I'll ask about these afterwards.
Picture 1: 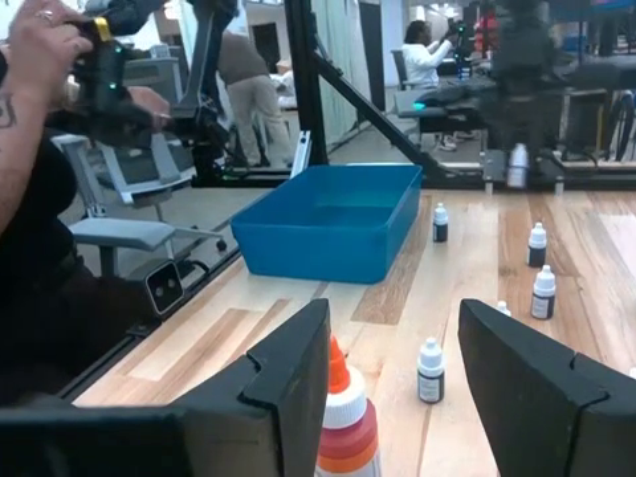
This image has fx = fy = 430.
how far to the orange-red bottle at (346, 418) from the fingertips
0.105 m
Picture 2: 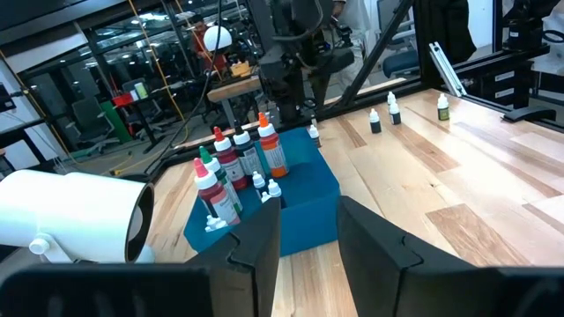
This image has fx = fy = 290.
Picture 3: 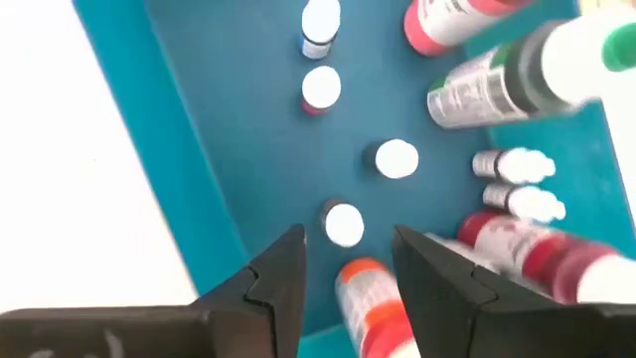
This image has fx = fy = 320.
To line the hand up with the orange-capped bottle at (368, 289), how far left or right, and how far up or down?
right 0.012 m, down 0.044 m
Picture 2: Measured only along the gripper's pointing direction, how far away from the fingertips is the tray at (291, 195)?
0.321 m
